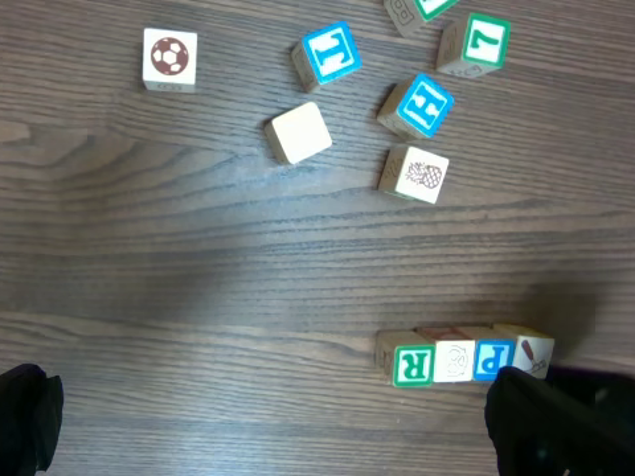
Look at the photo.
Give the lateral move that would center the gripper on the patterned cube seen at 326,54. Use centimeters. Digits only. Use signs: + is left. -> -4.1
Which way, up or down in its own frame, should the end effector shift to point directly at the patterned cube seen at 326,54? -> up
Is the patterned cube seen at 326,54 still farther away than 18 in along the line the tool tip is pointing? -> no
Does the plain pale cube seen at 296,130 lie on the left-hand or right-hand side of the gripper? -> right
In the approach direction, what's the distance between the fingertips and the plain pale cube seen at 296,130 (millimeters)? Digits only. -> 196
